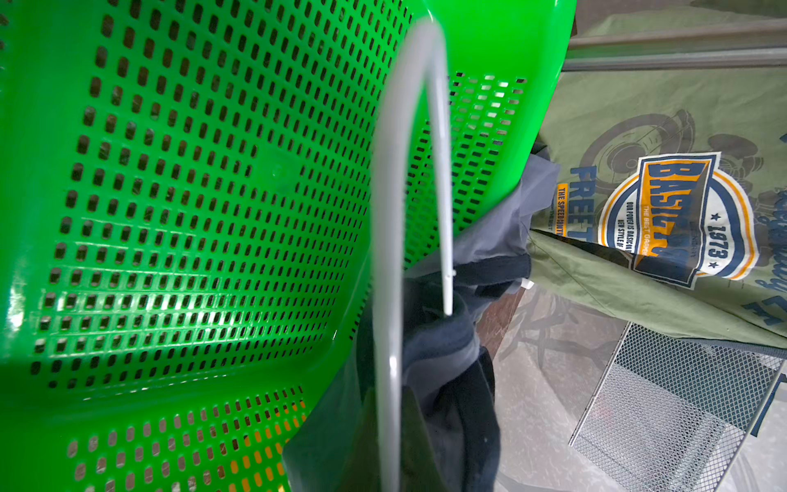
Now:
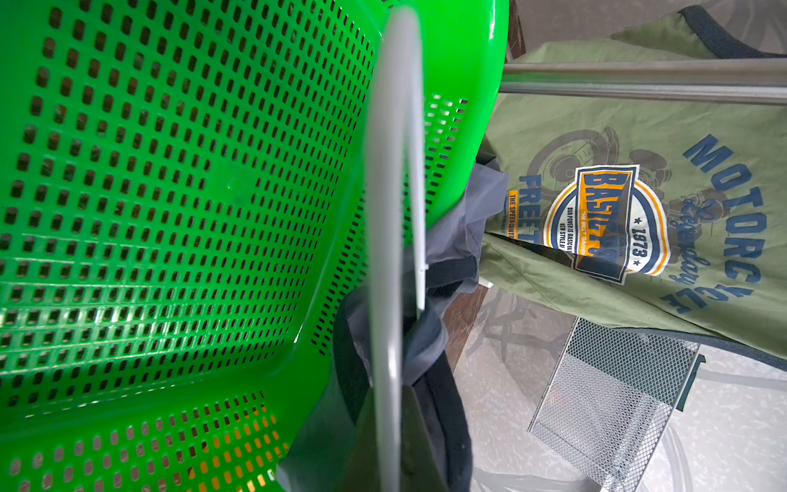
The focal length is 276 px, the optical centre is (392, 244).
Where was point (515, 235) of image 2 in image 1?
[565, 232]
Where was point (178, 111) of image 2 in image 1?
[227, 94]
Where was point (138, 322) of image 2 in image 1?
[185, 311]
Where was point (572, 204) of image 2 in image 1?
[633, 198]
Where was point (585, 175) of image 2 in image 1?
[650, 165]
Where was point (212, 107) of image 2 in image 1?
[260, 90]
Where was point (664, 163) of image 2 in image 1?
[754, 150]
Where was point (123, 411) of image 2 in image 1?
[170, 399]
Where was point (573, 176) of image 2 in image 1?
[635, 166]
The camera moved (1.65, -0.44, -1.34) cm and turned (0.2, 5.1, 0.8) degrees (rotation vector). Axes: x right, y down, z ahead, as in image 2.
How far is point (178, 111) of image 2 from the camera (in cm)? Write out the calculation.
Match in image 1: (227, 94)
Lens distortion: small, but non-square pixels can throw off triangulation
Depth by eye ≈ 15.5 cm
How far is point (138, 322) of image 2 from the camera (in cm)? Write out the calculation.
Match in image 1: (185, 311)
Lens distortion: small
With the camera's turn undone = (185, 311) rotated by (-0.2, -5.1, -0.8) degrees = (145, 320)
Parallax in x = 145 - 138 = 7 px, too small to triangulate
Depth by eye ≈ 17.1 cm
